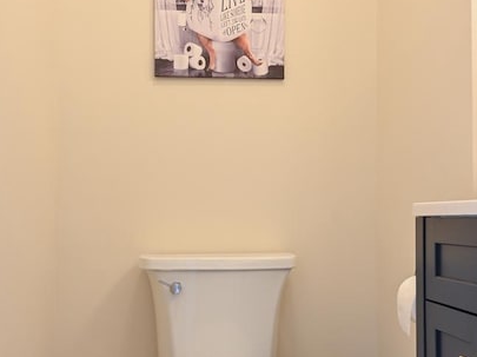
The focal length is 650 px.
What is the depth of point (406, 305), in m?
1.506
